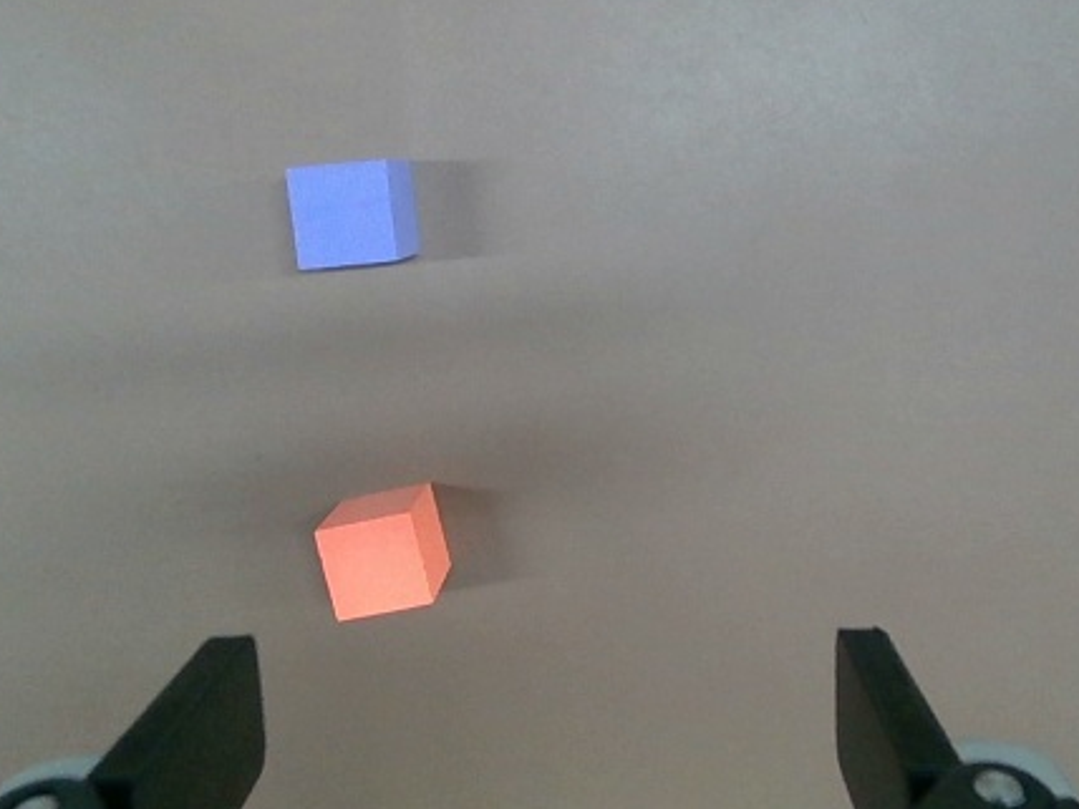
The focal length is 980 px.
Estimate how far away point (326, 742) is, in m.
0.681
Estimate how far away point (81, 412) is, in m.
0.652
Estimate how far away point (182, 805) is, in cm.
12.3
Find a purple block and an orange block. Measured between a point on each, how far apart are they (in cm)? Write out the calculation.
Purple block: pixel (349, 215), depth ≈ 57.0 cm
Orange block: pixel (384, 555), depth ≈ 59.7 cm
Offset in the image plane ≈ 20.7 cm
Depth offset = 59.7 - 57.0 = 2.7 cm
Distance = sqrt(offset in the image plane^2 + depth offset^2) = sqrt(20.7^2 + 2.7^2) = 20.9 cm
